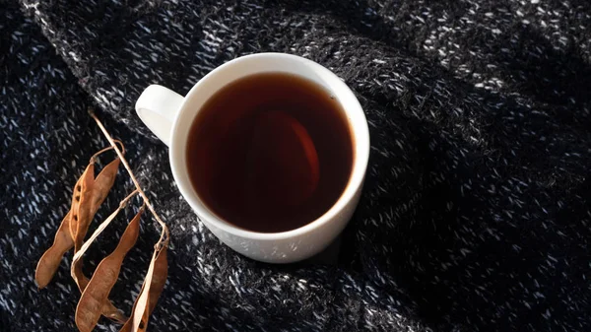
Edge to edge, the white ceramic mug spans 84 millimeters.
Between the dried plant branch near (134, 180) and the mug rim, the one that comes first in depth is the mug rim.
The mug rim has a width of 82 millimeters.
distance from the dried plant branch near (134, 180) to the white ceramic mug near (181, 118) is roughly 66 millimeters
